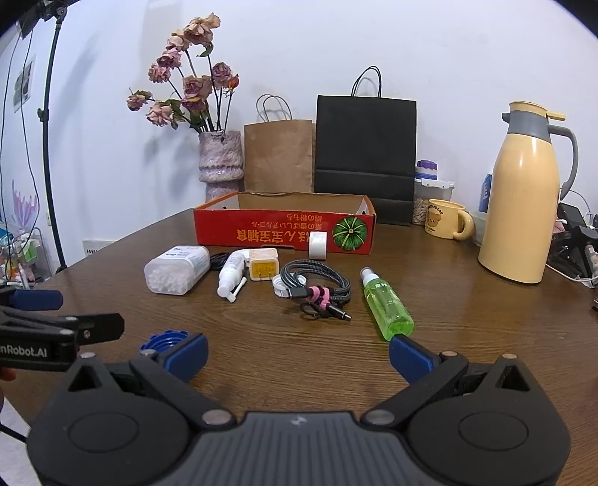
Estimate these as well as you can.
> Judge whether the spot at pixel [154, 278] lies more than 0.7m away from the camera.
nope
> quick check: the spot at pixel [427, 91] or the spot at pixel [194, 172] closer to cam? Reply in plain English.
Of the spot at pixel [194, 172] and the spot at pixel [427, 91], the one nearer the lens is the spot at pixel [427, 91].
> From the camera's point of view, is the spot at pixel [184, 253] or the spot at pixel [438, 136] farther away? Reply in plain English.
Of the spot at pixel [438, 136] and the spot at pixel [184, 253], the one sitting further away is the spot at pixel [438, 136].
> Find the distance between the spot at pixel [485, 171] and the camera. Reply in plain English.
The camera sees the spot at pixel [485, 171] at a depth of 0.670m.
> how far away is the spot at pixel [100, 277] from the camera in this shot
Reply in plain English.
The picture puts the spot at pixel [100, 277] at a depth of 0.386m.
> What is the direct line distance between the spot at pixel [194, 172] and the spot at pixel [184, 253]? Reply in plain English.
The distance separating the spot at pixel [194, 172] and the spot at pixel [184, 253] is roughly 0.634m.
